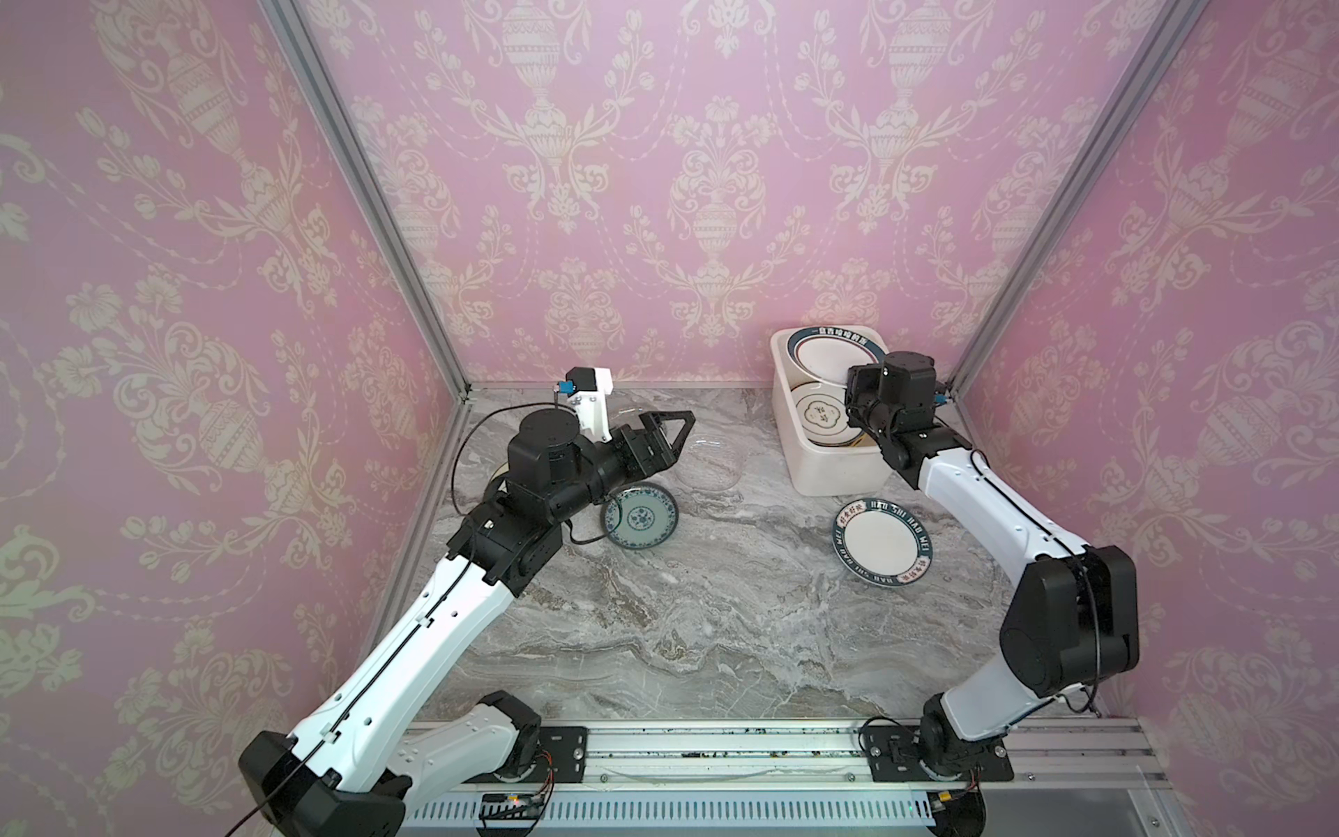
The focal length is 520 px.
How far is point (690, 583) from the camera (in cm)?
92.7
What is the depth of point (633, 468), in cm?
58.3
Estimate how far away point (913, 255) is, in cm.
101.1
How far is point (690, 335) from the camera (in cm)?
116.2
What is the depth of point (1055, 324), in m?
0.962
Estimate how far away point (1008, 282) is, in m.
1.040
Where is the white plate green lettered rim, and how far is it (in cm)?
(881, 541), 98.8 cm
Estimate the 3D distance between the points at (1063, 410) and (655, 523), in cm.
77.8
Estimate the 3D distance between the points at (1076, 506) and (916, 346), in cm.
46.1
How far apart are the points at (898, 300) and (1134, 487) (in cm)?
52.3
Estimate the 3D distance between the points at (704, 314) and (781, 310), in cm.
16.5
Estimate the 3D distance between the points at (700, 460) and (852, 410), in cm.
38.4
